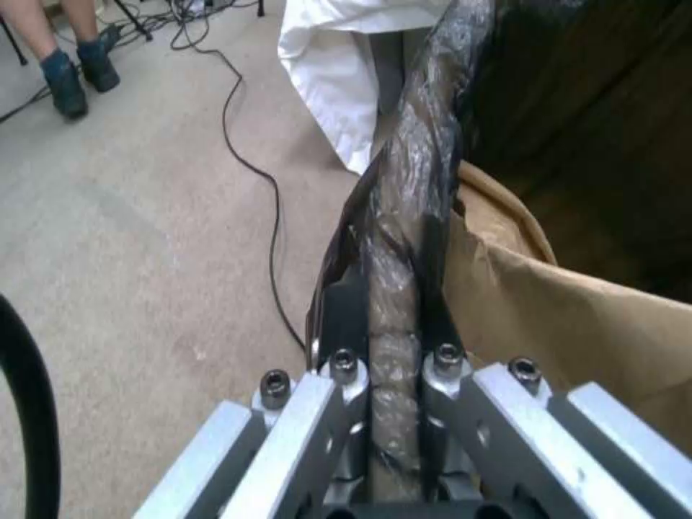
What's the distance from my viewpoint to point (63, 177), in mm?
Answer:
1074 millimetres
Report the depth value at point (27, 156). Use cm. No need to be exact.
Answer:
117 centimetres
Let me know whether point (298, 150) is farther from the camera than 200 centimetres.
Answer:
No
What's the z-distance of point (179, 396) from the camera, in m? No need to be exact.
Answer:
0.62 metres
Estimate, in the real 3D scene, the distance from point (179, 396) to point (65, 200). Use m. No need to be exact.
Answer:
0.71 metres
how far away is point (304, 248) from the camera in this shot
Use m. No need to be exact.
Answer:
0.76 metres
